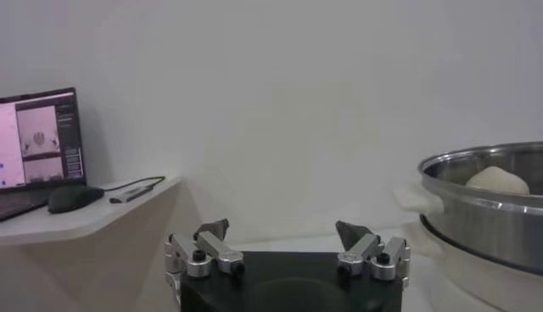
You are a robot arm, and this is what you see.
* **proximity winner pixel x=323, y=96 vs pixel x=460, y=272:** pixel x=460, y=272
* **lens-to-pixel x=398, y=152 distance:** 67.3 centimeters
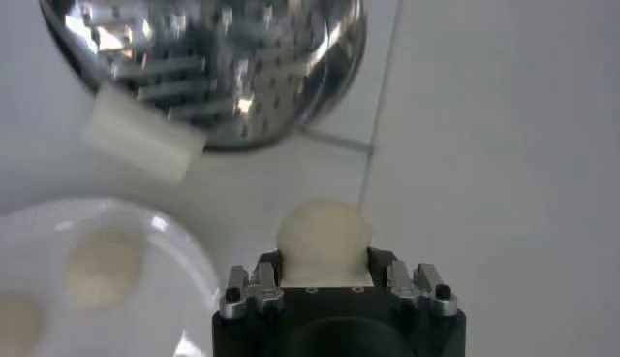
* **proximity winner pixel x=284, y=266 vs pixel x=533, y=308:** pixel x=284, y=266
* **lens-to-pixel x=238, y=133 distance:** 34.3 centimeters
